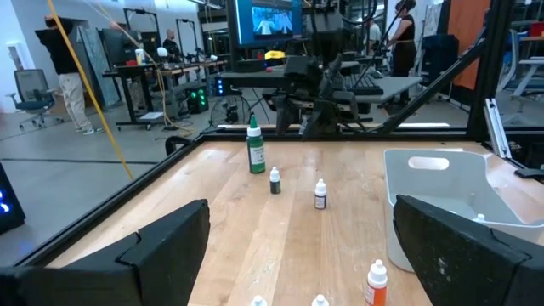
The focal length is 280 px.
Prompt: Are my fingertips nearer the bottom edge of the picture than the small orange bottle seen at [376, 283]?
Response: no

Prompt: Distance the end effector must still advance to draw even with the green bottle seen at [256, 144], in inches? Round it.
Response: roughly 17 inches

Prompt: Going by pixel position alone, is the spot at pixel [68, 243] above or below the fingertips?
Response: below

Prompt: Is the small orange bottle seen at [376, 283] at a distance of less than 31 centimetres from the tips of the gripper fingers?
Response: yes

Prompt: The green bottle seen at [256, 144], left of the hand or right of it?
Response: left

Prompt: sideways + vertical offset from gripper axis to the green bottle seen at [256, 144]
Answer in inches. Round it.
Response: left: 2 inches, then down: 4 inches

